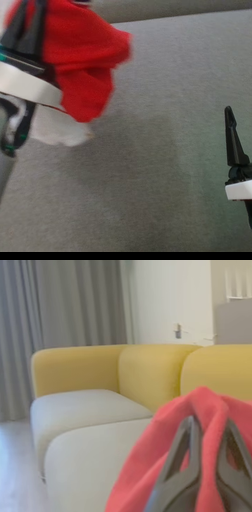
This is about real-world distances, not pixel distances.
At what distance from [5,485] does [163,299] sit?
5.175 ft

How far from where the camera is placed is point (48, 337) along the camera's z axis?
3.50 m

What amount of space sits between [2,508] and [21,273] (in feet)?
7.79

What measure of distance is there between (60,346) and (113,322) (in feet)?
1.88

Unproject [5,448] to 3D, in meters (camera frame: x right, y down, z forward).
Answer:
(-0.804, 0.430, 2.565)

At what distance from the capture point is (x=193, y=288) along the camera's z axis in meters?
2.04

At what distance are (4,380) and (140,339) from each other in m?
1.30

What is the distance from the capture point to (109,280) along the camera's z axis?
11.783 feet

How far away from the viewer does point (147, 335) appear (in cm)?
300.2

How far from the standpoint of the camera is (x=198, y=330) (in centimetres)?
204.2

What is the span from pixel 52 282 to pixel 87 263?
1.262ft

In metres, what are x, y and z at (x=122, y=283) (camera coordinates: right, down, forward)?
(-0.019, -1.032, 3.594)

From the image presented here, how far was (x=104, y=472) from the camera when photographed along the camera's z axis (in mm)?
977

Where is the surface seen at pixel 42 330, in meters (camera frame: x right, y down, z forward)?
(-0.753, -0.514, 3.485)

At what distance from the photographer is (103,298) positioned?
3.59 metres

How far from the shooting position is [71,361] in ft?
8.85

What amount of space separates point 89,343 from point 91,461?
2597mm

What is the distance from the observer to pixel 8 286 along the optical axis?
3.39 metres
